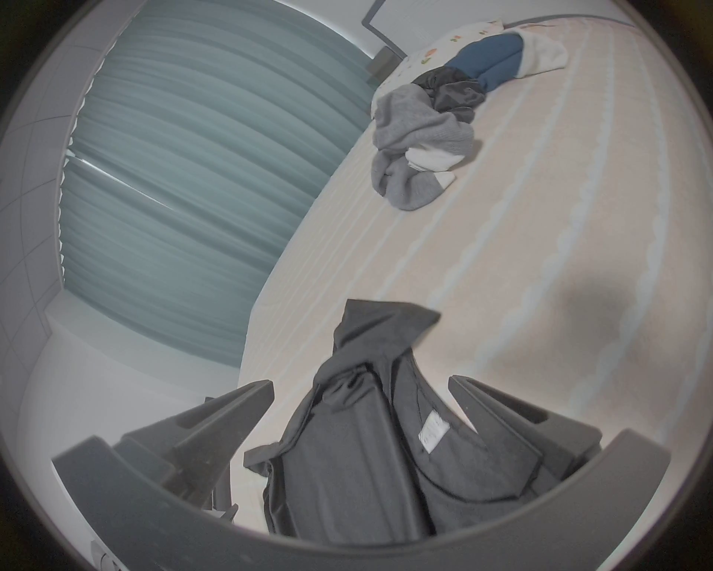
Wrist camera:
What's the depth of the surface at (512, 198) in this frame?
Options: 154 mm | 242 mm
154 mm
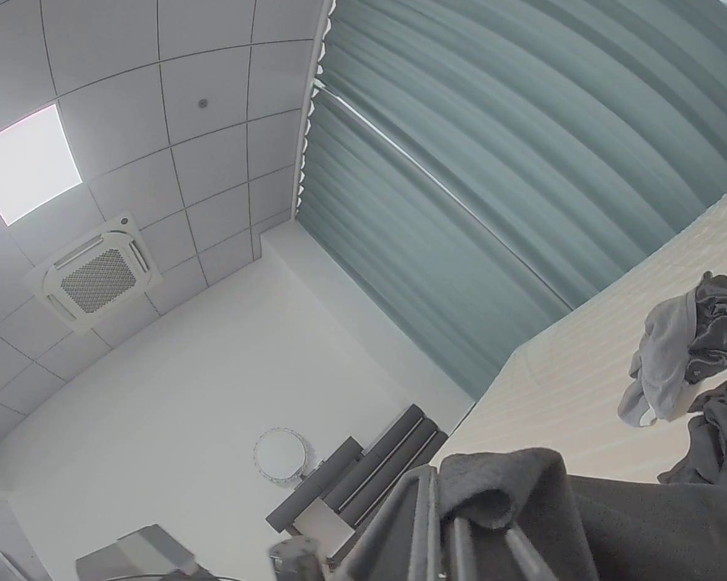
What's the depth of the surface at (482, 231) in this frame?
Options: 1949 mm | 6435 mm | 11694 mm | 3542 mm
1949 mm
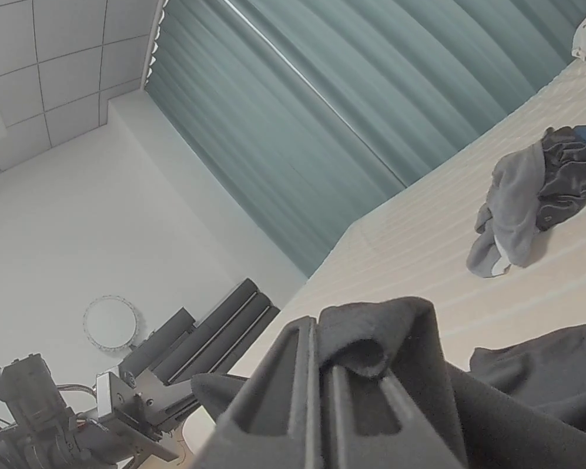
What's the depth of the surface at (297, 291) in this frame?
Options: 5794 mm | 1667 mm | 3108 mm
3108 mm
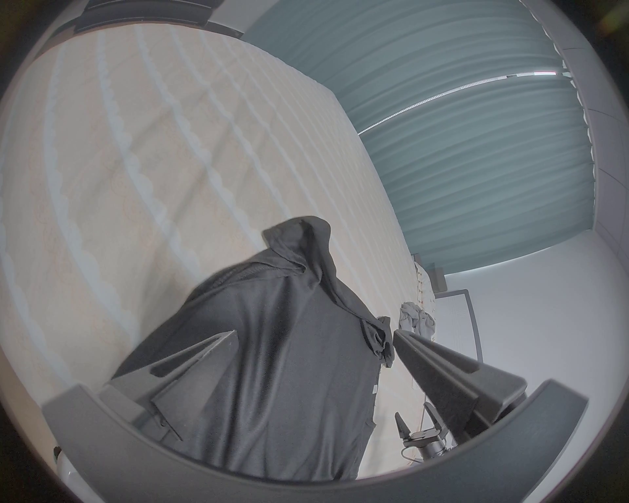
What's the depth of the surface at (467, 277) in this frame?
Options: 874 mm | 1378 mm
1378 mm
